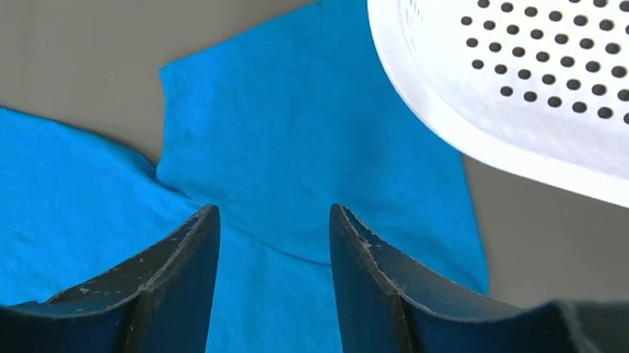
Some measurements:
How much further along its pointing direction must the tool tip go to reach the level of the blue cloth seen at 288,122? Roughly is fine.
10 cm or so.
